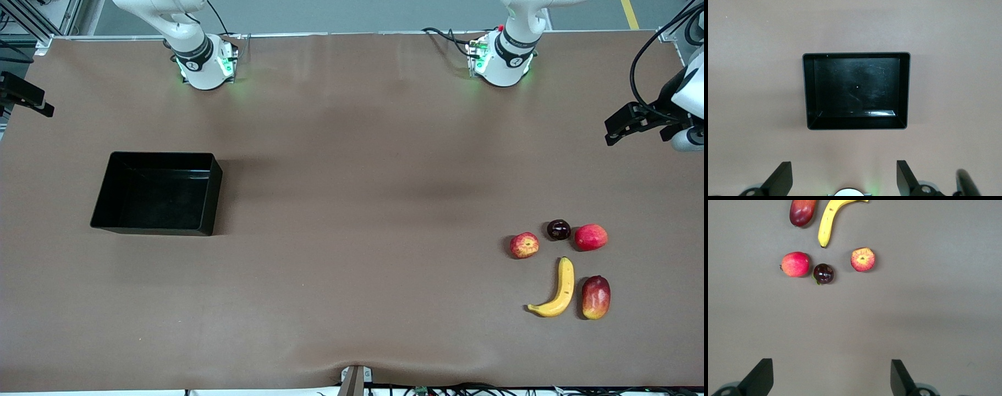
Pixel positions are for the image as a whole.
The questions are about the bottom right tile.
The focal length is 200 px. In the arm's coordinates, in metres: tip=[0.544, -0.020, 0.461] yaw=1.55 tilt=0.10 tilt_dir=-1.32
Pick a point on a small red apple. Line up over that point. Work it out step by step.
Small red apple: pixel (862, 259)
Going straight down, the gripper lands at: (855, 296)
Offset right in the image ≈ 0.024 m
Offset up in the image ≈ 0.112 m
Image right, in the arm's axes = (cos(yaw), sin(yaw)) = (cos(1.55), sin(1.55)) = (0.021, 1.000)
Image up, in the arm's axes = (-sin(yaw), cos(yaw)) = (-1.000, 0.021)
Move = offset right · image right + offset up · image up = 0.024 · (0.021, 1.000) + 0.112 · (-1.000, 0.021) = (-0.111, 0.026) m
New position = tip + move = (0.544, -0.020) + (-0.111, 0.026) = (0.433, 0.006) m
Distance to move = √((-0.111)² + 0.026²) = 0.114 m
Lined up before moving (within 0.02 m)? 0.114 ≥ 0.02, so no
